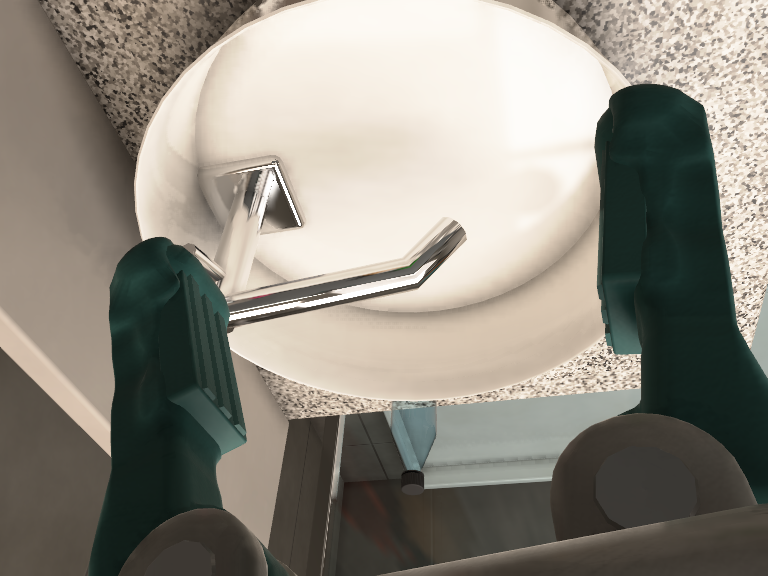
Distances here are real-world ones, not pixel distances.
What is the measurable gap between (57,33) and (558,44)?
455mm

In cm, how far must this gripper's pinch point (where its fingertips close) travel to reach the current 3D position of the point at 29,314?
49.7

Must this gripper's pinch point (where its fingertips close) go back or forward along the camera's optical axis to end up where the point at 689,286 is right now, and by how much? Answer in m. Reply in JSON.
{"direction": "back", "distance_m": 0.043}

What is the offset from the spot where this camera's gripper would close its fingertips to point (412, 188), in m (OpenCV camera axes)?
(0.029, -0.092, 0.585)

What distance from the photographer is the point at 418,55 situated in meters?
0.60

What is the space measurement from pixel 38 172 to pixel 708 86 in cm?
60.4

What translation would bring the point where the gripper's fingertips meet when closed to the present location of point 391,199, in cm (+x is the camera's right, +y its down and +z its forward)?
(0.7, -8.2, 59.7)

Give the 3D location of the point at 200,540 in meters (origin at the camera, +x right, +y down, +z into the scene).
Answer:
(-0.021, 0.029, 0.075)

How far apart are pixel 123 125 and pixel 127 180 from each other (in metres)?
0.06

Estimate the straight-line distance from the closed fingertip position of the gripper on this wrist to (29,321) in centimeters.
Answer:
49.6

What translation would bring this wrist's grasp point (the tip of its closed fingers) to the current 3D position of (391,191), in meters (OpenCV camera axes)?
(0.007, -0.090, 0.589)

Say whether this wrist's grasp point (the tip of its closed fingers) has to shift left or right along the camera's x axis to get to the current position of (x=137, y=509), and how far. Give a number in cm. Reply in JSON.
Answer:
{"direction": "left", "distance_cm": 3.3}

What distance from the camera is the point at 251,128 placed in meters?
0.66

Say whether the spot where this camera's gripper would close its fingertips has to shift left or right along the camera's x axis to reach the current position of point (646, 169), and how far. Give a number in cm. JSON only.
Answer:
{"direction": "right", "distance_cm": 3.6}

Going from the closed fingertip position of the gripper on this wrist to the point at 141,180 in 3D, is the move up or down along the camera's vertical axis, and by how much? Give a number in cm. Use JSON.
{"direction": "up", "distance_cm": 7.9}

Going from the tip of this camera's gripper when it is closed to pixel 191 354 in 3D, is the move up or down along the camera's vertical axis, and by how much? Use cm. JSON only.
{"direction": "down", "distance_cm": 2.4}

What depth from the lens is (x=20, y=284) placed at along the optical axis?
0.52 metres

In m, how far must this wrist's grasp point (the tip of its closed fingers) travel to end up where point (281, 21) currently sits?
0.52

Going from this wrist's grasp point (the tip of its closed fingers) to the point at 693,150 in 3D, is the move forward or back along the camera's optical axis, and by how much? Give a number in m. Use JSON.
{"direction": "back", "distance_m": 0.029}

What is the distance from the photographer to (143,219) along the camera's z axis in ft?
1.97
